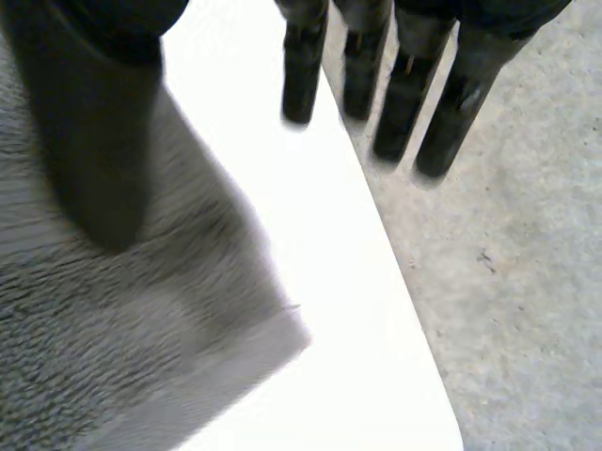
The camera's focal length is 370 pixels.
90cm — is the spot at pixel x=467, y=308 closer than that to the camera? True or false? True.
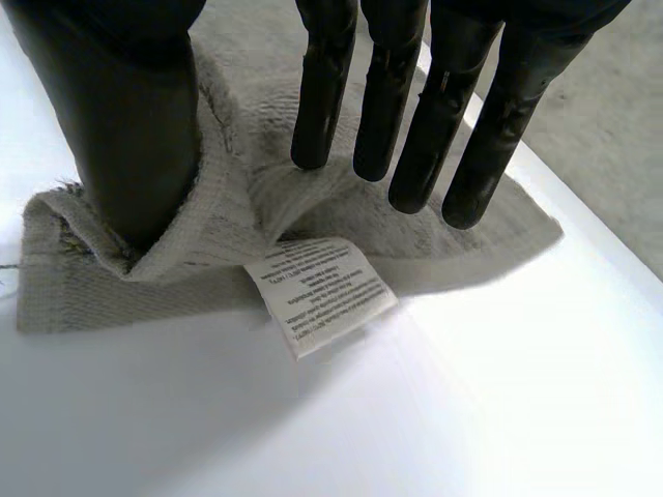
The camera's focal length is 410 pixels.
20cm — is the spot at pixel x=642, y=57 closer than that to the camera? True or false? False.
